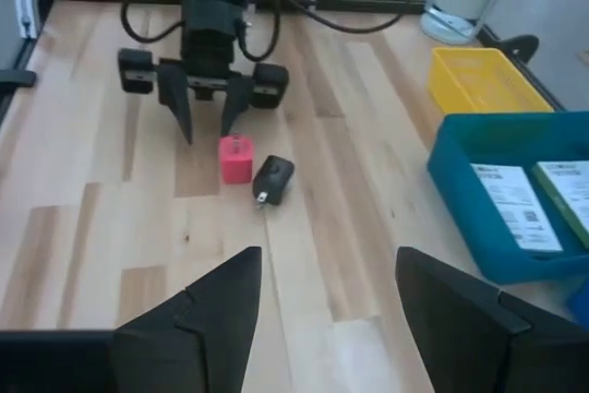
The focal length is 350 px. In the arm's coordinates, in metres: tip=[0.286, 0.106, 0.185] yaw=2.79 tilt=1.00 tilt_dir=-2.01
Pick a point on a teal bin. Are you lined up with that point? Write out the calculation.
Teal bin: pixel (459, 218)
Where the gripper would land if lowered vertically: (273, 378)
Error right in the image: about 0.194 m
Error up in the image: about 0.157 m
Image right, in the arm's axes = (cos(yaw), sin(yaw)) = (cos(2.79), sin(2.79)) = (-0.939, 0.344)
Image up, in the arm's axes = (-sin(yaw), cos(yaw)) = (-0.344, -0.939)
Move = error right * image right + error up * image up = 0.194 * (-0.939, 0.344) + 0.157 * (-0.344, -0.939) = (-0.236, -0.081) m
Goal = tip + move = (0.286, 0.106) + (-0.236, -0.081) = (0.050, 0.025) m
Distance to move = sqrt((-0.236)^2 + (-0.081)^2) = 0.250 m
Lined up (within 0.02 m)? 0.250 >= 0.02, so no
